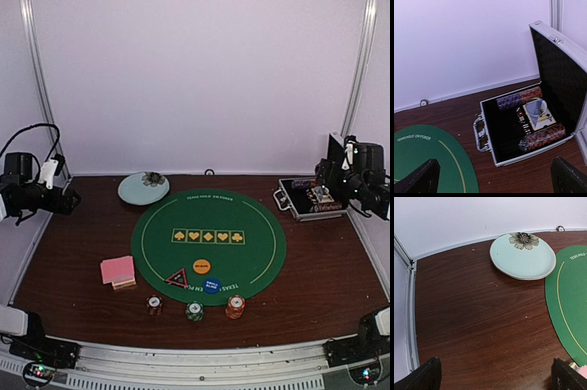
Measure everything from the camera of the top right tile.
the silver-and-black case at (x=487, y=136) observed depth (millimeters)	359
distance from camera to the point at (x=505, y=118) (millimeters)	391
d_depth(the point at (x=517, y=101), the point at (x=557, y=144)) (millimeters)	99
